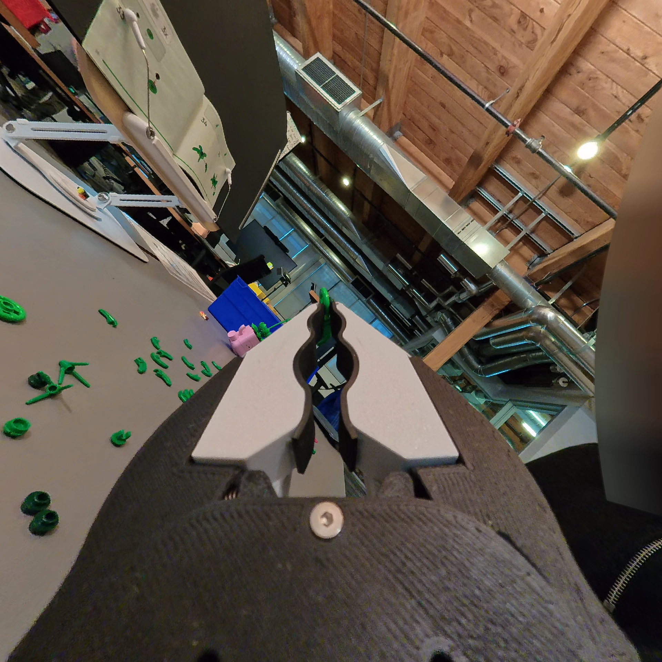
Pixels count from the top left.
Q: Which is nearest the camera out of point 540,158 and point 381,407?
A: Point 381,407.
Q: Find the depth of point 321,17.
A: ~3.04 m.
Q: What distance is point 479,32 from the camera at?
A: ~2.21 m.
